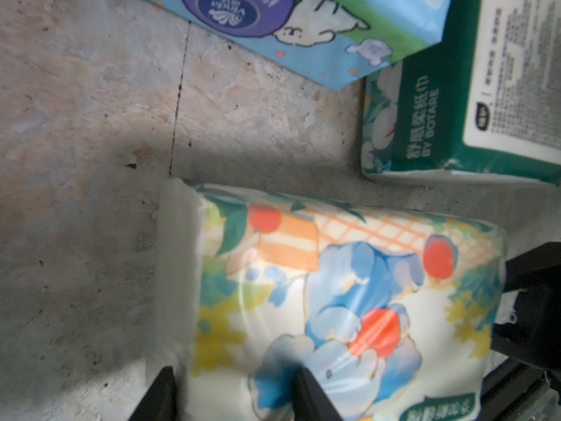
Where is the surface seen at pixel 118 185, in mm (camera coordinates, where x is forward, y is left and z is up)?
(103, 65, 10)

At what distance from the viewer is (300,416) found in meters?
0.08

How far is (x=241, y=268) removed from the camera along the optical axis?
0.257 feet

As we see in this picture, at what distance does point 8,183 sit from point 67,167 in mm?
20

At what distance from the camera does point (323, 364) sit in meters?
0.10

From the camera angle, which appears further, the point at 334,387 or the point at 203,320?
the point at 334,387

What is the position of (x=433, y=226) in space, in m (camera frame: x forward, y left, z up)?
(0.117, -0.056, -0.006)

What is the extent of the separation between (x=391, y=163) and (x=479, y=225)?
0.137ft

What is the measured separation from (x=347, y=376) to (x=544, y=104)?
0.14 meters

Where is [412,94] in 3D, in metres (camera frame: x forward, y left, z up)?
(0.132, -0.054, 0.046)

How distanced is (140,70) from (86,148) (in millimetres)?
36

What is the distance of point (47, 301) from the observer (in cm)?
9.2

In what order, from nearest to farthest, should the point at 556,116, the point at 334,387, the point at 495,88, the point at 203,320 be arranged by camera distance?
the point at 203,320
the point at 334,387
the point at 495,88
the point at 556,116

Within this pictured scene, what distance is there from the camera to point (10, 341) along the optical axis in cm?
8.7

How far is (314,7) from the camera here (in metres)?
0.09

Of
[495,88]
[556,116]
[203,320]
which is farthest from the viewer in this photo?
[556,116]

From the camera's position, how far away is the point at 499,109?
12.6 centimetres

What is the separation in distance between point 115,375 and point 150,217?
66mm

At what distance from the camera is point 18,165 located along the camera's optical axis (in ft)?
0.28

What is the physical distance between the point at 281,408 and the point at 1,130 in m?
0.13

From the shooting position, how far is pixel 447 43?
0.12 meters

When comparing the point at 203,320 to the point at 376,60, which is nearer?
the point at 203,320
